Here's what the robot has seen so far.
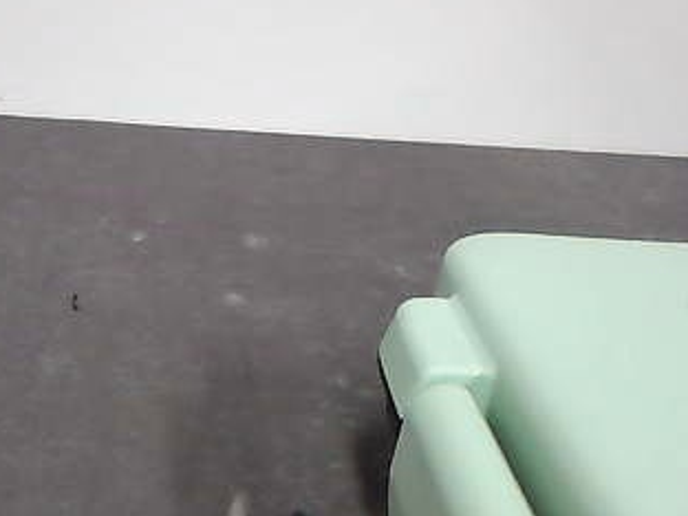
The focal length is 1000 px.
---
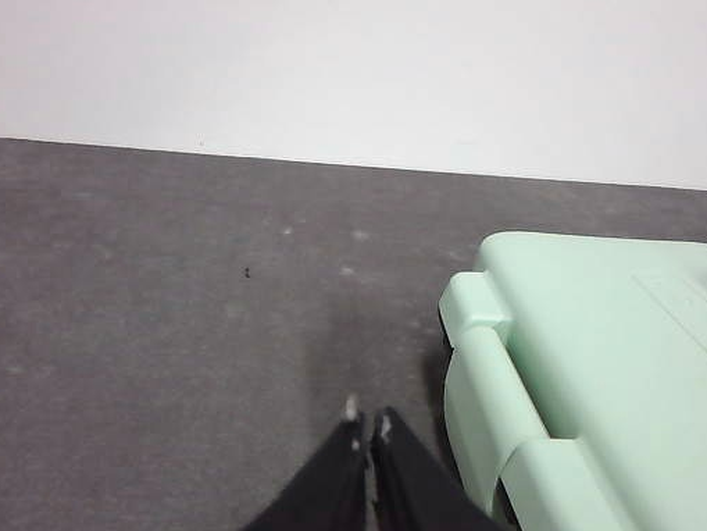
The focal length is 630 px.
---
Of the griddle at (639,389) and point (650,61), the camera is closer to the griddle at (639,389).
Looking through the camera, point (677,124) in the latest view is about 73.2 cm away.
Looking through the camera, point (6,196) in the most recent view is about 54.0 cm away.
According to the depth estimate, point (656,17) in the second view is 67.1 cm from the camera.
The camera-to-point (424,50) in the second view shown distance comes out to 66.7 cm.
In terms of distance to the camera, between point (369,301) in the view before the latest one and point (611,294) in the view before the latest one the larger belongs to point (369,301) in the view before the latest one.
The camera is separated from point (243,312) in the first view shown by 46.7 cm.
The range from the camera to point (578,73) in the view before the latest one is 74.9 cm.
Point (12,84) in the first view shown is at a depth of 67.1 cm.
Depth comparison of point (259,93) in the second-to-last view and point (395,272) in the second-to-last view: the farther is point (259,93) in the second-to-last view.
